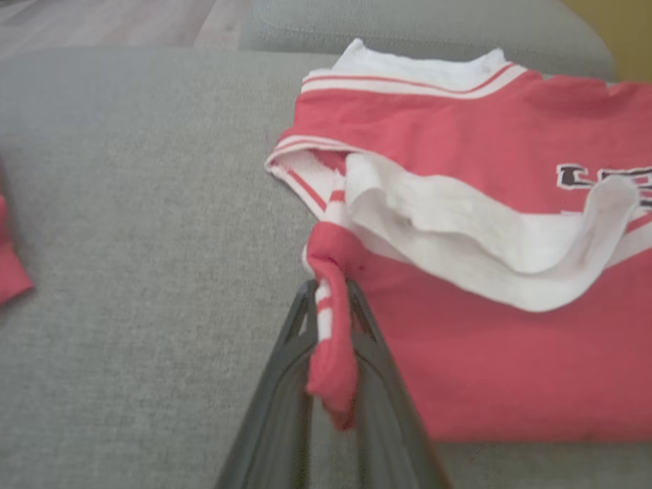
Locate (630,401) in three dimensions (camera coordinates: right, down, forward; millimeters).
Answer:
(100, 51, 106)

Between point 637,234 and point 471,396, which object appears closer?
point 471,396

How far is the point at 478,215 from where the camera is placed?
0.134m

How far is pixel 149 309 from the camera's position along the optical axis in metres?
0.128

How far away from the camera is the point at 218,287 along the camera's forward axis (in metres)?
0.135

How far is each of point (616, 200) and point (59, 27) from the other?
5.473ft

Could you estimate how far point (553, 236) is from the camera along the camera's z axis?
0.135m

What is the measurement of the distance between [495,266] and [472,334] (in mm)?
27

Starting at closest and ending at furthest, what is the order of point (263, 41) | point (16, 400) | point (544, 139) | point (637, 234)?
1. point (16, 400)
2. point (637, 234)
3. point (544, 139)
4. point (263, 41)

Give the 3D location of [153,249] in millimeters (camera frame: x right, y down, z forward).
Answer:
(-72, 2, 146)

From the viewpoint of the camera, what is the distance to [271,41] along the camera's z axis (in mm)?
451

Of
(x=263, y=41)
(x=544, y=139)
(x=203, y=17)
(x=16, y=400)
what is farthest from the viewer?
(x=203, y=17)

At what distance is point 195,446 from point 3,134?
0.717ft

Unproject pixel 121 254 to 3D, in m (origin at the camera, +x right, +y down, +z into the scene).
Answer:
(-0.085, 0.004, 0.143)

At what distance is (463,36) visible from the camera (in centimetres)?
45.4

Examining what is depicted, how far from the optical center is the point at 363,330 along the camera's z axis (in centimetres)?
8.6

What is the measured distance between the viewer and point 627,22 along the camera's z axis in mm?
524

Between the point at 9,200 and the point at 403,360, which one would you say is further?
the point at 9,200

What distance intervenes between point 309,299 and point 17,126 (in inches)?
9.02

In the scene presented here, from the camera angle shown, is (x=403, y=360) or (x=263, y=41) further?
(x=263, y=41)

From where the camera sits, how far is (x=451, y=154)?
0.188 meters

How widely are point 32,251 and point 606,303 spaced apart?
0.762 feet

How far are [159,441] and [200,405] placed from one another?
15 millimetres
